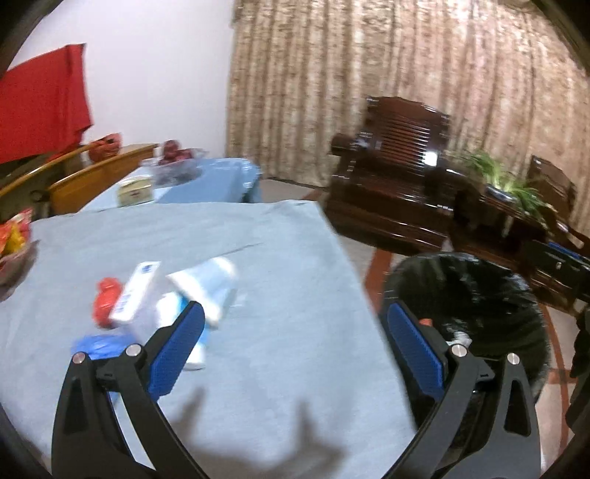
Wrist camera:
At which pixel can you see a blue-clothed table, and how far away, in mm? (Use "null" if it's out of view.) (258, 239), 423 millimetres
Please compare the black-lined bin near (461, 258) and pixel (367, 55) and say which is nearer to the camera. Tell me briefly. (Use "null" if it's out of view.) The black-lined bin near (461, 258) sits closer.
